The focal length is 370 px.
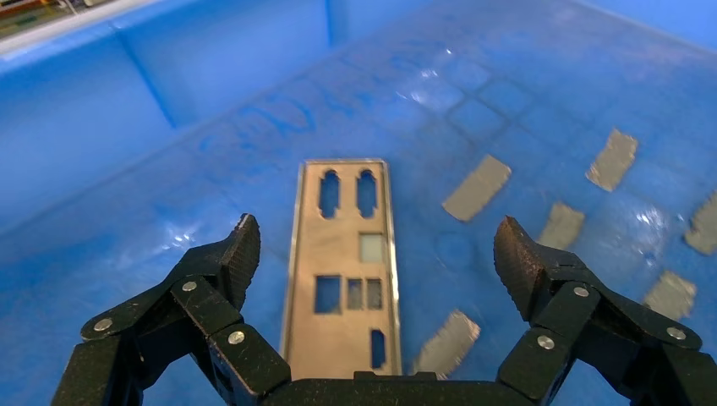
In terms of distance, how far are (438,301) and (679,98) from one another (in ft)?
1.00

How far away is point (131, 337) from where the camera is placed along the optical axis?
94mm

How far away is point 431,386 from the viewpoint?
2.96 inches

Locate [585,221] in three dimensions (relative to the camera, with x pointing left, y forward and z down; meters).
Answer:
(-0.161, 0.260, 0.010)

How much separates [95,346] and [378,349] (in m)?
0.15

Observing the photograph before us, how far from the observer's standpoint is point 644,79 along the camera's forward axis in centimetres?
34.7

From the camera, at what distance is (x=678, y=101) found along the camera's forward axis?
329 millimetres

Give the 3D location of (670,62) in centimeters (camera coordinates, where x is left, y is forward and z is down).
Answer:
(-30.8, 36.0, -14.4)

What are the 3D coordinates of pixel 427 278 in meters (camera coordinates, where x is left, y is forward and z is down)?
(-0.044, 0.238, 0.046)

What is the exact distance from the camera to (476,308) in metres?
0.23

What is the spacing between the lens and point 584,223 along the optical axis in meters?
0.26

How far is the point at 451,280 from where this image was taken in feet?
0.78

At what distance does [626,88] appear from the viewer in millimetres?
340

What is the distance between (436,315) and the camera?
0.22m
